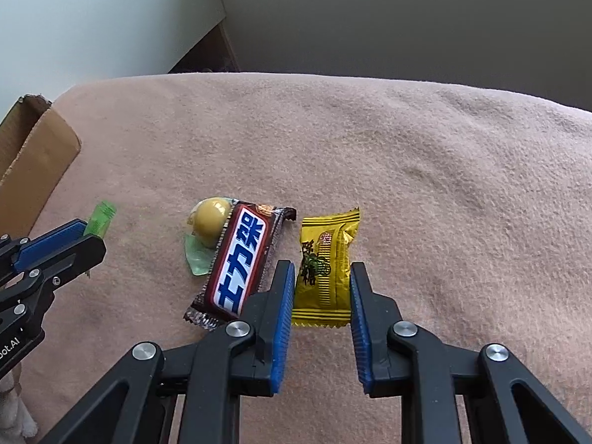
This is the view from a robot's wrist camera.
What's the length of the vector from the round yellow candy located at (210, 216) to the yellow candy packet located at (321, 303) in mm?
=> Approximately 86 millimeters
How far is the round yellow candy located at (210, 216) from me, looking through this camera in mm?
=> Approximately 165 millimeters
Say the depth of the yellow candy packet located at (321, 303). In mm, please.
=> Approximately 111 millimeters
How long would the yellow candy packet located at (321, 303) be if I held it up to a ruler in mm?
=> Approximately 45 millimeters
